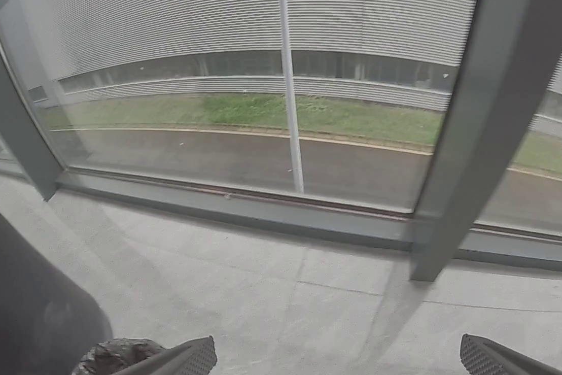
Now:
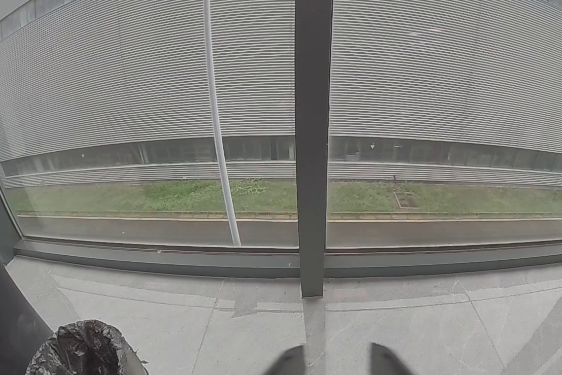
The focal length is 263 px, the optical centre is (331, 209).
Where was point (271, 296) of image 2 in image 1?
[370, 273]
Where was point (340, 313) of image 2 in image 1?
[454, 309]
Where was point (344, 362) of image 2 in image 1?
[455, 374]
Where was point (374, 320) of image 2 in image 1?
[491, 322]
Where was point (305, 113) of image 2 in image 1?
[533, 42]
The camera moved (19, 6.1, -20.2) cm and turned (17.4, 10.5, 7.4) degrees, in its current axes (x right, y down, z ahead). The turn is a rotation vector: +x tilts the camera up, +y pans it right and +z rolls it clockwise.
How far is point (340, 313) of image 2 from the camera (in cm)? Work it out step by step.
In image 1: (454, 309)
Lens distortion: too large to triangulate
Estimated depth ≈ 69.0 cm
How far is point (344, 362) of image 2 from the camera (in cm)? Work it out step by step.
In image 1: (455, 374)
Lens distortion: too large to triangulate
Estimated depth ≈ 57.1 cm
